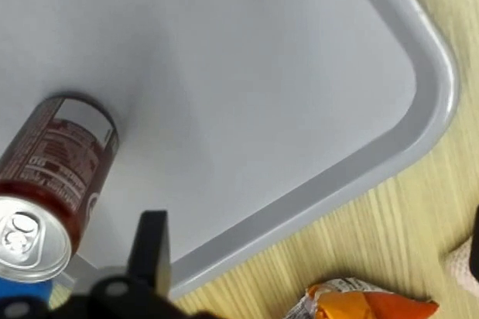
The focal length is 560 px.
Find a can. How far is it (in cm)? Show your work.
Pixel: (29, 210)
Edge pixels: (0, 157), (89, 220)
Size in the image = √((89 − 0)² + (220 − 157)²) = 109 px
Real size ≈ 5.4 cm
Depth = focal length × real size / size in the image = 560 × 5.4 / 109 = 27.7 cm
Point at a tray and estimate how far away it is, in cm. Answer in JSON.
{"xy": [218, 11], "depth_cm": 30.8}
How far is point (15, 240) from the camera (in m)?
0.271
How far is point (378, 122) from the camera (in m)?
0.340
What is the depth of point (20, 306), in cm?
10.7
